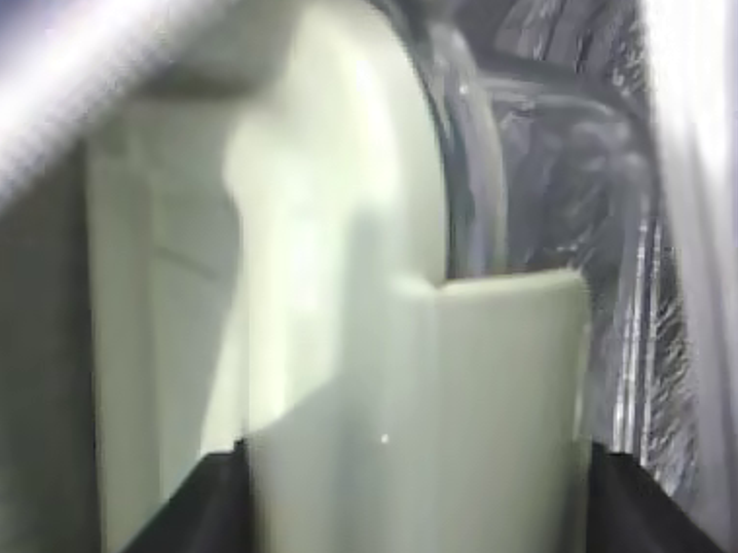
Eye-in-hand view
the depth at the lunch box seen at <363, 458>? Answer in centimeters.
Approximately 9.3 cm.
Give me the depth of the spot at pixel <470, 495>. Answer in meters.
Estimated at 0.090 m.
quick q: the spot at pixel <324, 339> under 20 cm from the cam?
Yes
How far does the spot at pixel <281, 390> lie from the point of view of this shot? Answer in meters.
It's about 0.099 m away.
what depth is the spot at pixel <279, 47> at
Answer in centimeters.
It's roughly 10.0 cm from the lens.
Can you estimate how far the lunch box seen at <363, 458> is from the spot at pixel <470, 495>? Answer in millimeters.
I get 11 mm.
